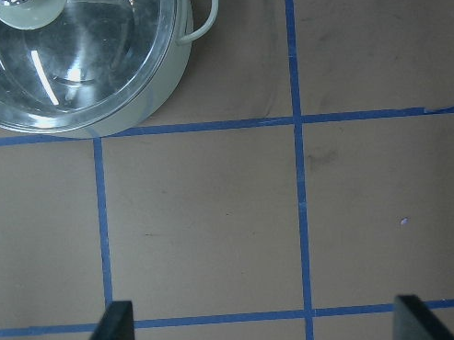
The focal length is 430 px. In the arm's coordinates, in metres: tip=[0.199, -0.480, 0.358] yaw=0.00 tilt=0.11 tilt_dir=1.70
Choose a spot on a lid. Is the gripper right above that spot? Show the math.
Lid: pixel (47, 58)
Spot straight below the gripper: (244, 202)
Gap right in the image ≈ -0.203 m
Gap up in the image ≈ 0.162 m
Image right, in the arm's axes = (cos(yaw), sin(yaw)) = (cos(0.00), sin(0.00)) = (1.000, 0.000)
Image up, in the arm's axes = (-sin(yaw), cos(yaw)) = (0.000, 1.000)
Move = gap right · image right + gap up · image up = -0.203 · (1.000, 0.000) + 0.162 · (0.000, 1.000) = (-0.203, 0.162) m
New position = tip + move = (0.199, -0.480) + (-0.203, 0.162) = (-0.004, -0.318) m
Length of the move = √((-0.203)² + 0.162²) = 0.260 m
Lined up (within 0.02 m)? 0.260 ≥ 0.02, so no
